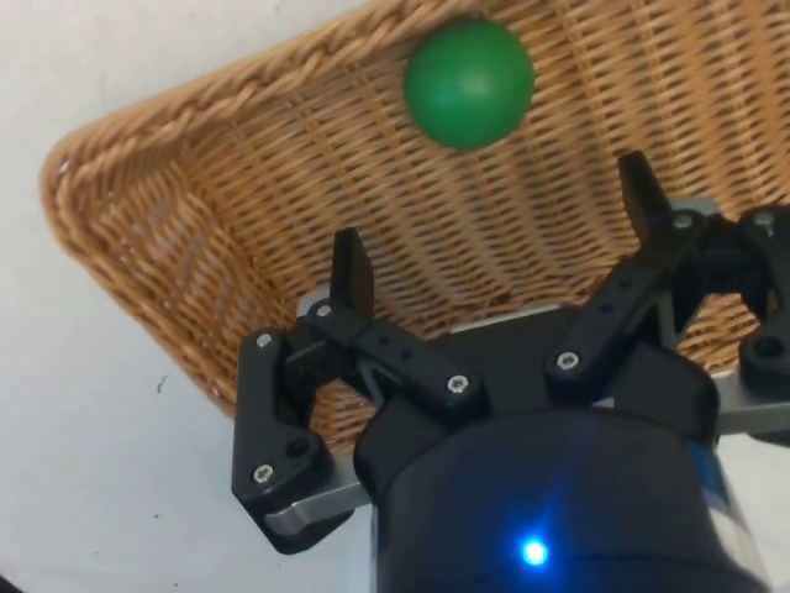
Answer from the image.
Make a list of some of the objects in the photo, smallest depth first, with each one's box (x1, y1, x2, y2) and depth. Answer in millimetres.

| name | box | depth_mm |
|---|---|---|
| green ball | [405, 20, 534, 149] | 244 |
| brown wicker basket | [41, 0, 790, 411] | 321 |

